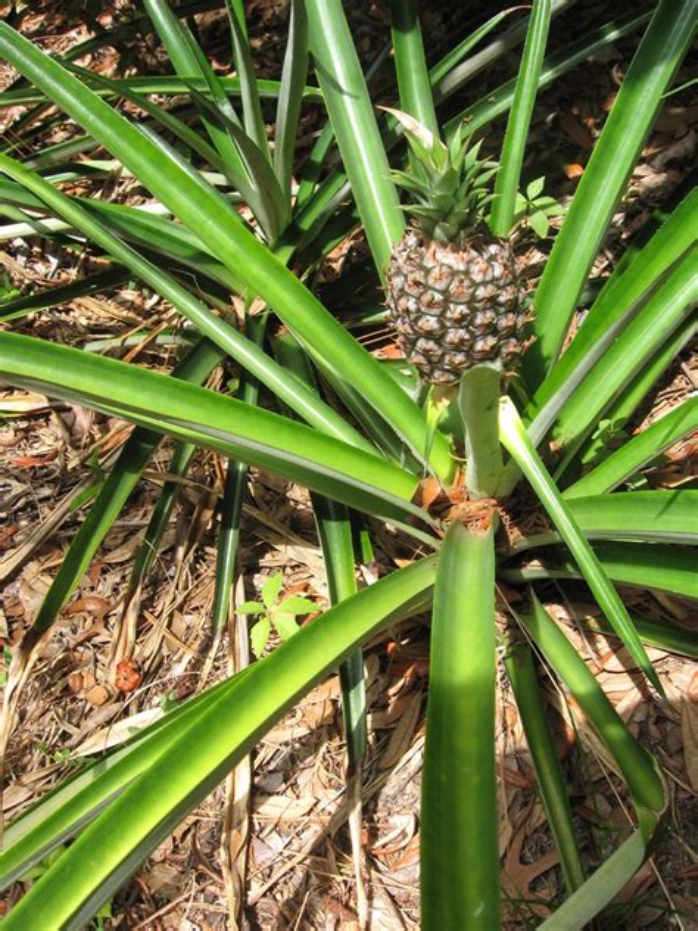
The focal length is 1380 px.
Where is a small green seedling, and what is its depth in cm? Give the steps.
Position in the image: (274, 613)
Edges: (251, 644), (289, 595)
Size in pixels = √((289 - 251)² + (644 - 595)²) = 62 px
Physical size ≈ 6.0 cm
Depth = focal length × physical size / size in pixels = 1380 × 6.0 / 62 = 133.5 cm
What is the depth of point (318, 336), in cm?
120.0
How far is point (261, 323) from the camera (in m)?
1.473
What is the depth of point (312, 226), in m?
1.531
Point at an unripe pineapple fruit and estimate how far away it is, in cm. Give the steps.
Position in the image: (452, 267)
Edges: (426, 128), (458, 379)
Size in pixels = √((458 - 426)² + (379 - 128)²) = 253 px
Physical size ≈ 20.2 cm
Depth = focal length × physical size / size in pixels = 1380 × 20.2 / 253 = 110.2 cm
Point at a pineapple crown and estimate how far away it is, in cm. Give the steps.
Position in the image: (445, 181)
Edges: (408, 114), (466, 236)
Size in pixels = √((466 - 408)² + (236 - 114)²) = 135 px
Physical size ≈ 10.4 cm
Depth = focal length × physical size / size in pixels = 1380 × 10.4 / 135 = 106.3 cm
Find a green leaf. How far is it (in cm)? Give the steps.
Position in the image: (573, 536)
Edges: (502, 401), (661, 693)
Size in pixels = √((661 - 502)² + (693 - 401)²) = 332 px
Physical size ≈ 24.6 cm
Depth = focal length × physical size / size in pixels = 1380 × 24.6 / 332 = 102.3 cm
